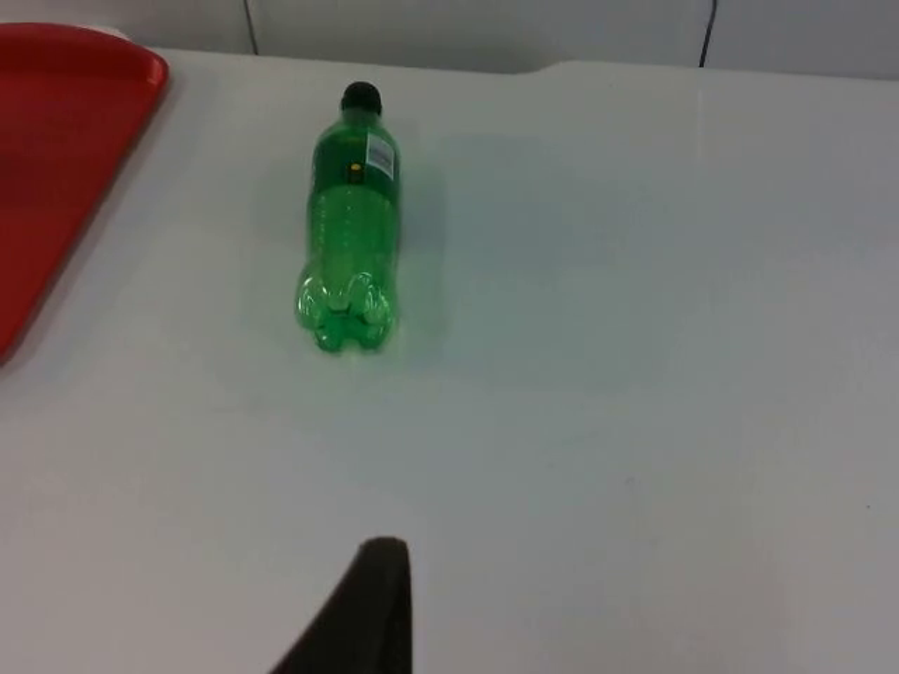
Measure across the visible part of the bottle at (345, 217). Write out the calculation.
Actual size ≈ 5.8 cm
Edge pixels: (308, 216), (398, 219)
Size in pixels = √((398 - 308)² + (219 - 216)²) = 90 px
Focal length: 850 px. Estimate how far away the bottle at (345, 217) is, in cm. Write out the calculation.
Distance from the camera = focal length · actual size / size in pixels = 850 · 5.8 / 90 = 54.8 cm
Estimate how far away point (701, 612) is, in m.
0.421
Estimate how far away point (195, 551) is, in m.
0.450
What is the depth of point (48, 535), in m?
0.459
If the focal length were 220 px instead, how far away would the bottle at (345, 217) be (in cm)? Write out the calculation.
Distance from the camera = focal length · actual size / size in pixels = 220 · 5.8 / 90 = 14.2 cm
